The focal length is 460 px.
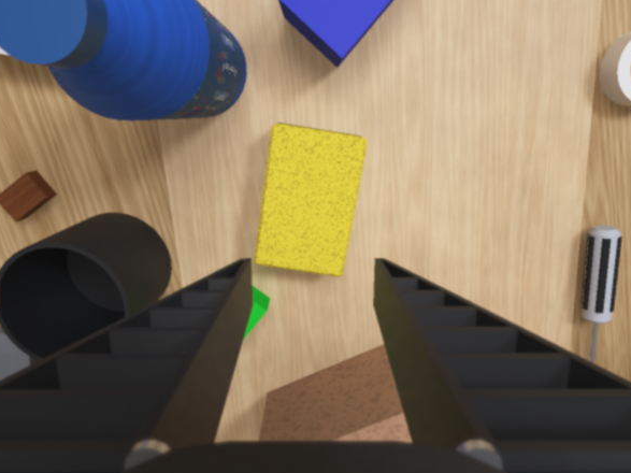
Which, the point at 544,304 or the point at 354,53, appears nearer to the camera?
the point at 354,53

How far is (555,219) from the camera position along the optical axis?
1.087ft

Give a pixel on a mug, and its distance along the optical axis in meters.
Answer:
(77, 288), 0.342 meters

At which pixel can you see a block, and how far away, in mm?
[336,12], 244 mm

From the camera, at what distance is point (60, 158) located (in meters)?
0.321

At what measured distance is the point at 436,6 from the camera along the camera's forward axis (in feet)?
0.968

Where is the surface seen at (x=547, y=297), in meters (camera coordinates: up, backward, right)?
(-0.046, -0.347, 0.175)

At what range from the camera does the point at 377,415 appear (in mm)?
282

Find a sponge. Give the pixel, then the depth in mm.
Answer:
(309, 199), 294 mm

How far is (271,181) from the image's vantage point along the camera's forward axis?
291 mm

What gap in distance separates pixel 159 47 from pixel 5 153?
22.6 cm

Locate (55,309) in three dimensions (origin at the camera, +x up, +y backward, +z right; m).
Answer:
(-0.049, -0.311, -0.177)

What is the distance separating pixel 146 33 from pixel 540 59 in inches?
10.10

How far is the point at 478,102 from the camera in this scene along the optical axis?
31.0 centimetres

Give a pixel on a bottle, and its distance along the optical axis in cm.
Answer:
(126, 42), 15.1 cm

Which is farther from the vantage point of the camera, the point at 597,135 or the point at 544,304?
the point at 544,304

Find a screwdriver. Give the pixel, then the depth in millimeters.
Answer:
[600, 278], 323 millimeters

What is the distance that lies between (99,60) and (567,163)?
300 millimetres

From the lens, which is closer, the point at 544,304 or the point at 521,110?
the point at 521,110

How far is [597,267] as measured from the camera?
1.061 feet

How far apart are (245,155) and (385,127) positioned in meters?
0.098

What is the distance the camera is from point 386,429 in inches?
10.90
